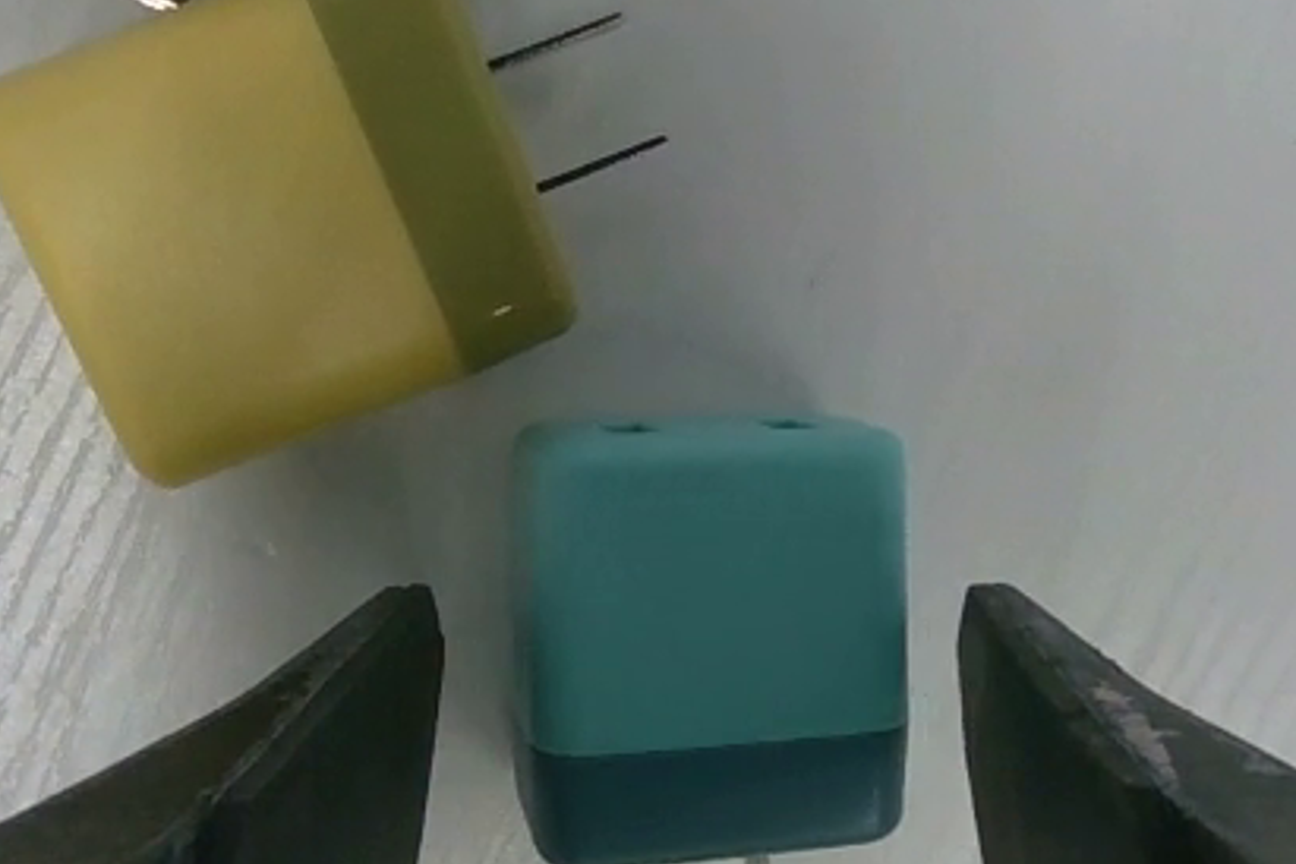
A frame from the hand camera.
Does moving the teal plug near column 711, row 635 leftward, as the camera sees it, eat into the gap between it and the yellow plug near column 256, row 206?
yes
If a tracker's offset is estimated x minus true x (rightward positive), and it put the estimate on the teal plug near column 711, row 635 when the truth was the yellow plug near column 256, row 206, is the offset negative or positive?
positive
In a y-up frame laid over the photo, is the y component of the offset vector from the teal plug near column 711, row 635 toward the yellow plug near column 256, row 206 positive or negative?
positive
